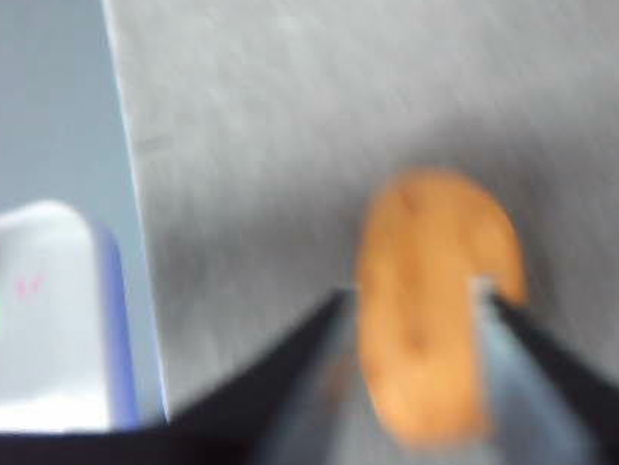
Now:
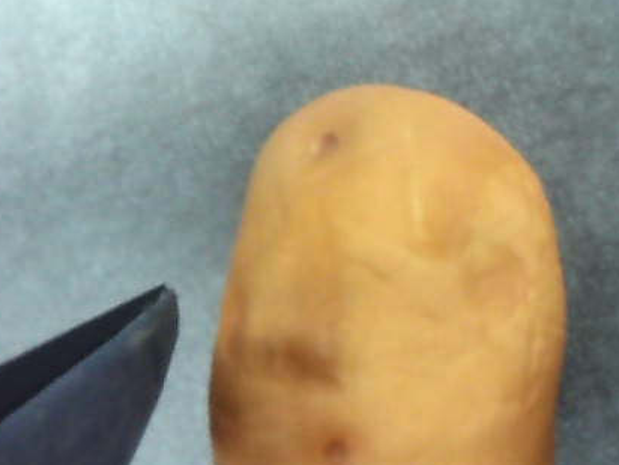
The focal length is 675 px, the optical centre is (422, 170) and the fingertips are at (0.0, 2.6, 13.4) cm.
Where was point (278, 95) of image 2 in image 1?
[369, 178]
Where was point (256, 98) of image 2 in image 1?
[356, 179]
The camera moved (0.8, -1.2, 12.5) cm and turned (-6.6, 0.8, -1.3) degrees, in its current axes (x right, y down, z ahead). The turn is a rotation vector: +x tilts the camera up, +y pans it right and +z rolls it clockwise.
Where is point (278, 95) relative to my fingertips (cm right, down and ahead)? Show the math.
Match in image 1: (369, 178)
Lens distortion: small
Without the rotation = (369, 178) rotated by (6.6, -0.8, 1.3) degrees = (360, 99)
Parallax in x = 360 - 278 = 82 px
Pixels from centre = 360 - 422 = -62 px
Depth = (focal length × move right - pixels from centre × move ahead) / parallax = (675 × 0.8 - (-62) × 12.5) / 82 = (540 - (-775)) / 82 = 1315 / 82 = 16.0 cm
Right of the camera = (x - centre x) × depth / focal length = (278 - 422) × 16.0 / 675 = -3.4 cm
Down from the camera = (y - centre y) × depth / focal length = (95 - 170) × 16.0 / 675 = -1.8 cm
Offset = (right, down, depth) - fingertips = (-3.4, -1.8, 16.0) - (0.0, 2.6, 13.4) = (-3.4, -4.4, 2.6) cm
Between the fingers? no
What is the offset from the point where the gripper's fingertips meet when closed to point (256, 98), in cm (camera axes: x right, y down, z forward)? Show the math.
Match in image 1: (356, 179)
Lens distortion: small
Without the rotation = (356, 179) rotated by (6.6, -0.8, 1.3) degrees = (347, 99)
Parallax in x = 347 - 256 = 91 px
Pixels from centre = 347 - 422 = -75 px
Depth = (focal length × move right - pixels from centre × move ahead) / parallax = (675 × 0.8 - (-75) × 12.5) / 91 = (540 - (-937.5)) / 91 = 1477.5 / 91 = 16.2 cm
Right of the camera = (x - centre x) × depth / focal length = (256 - 422) × 16.2 / 675 = -4.0 cm
Down from the camera = (y - centre y) × depth / focal length = (98 - 170) × 16.2 / 675 = -1.7 cm
Offset = (right, down, depth) - fingertips = (-4.0, -1.7, 16.2) - (0.0, 2.6, 13.4) = (-4.0, -4.3, 2.8) cm
Between the fingers? no
